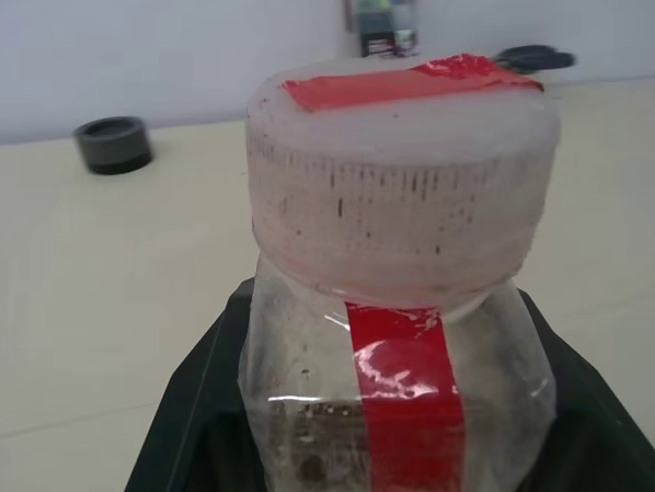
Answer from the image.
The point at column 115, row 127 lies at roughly 42.6 cm from the camera.
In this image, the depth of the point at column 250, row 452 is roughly 6.2 cm.
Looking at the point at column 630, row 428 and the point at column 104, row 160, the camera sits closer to the point at column 630, row 428.
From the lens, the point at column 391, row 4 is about 45.7 cm away.
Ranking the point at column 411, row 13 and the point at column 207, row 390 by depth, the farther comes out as the point at column 411, row 13.
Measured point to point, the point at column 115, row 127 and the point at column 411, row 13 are 33.2 cm apart.
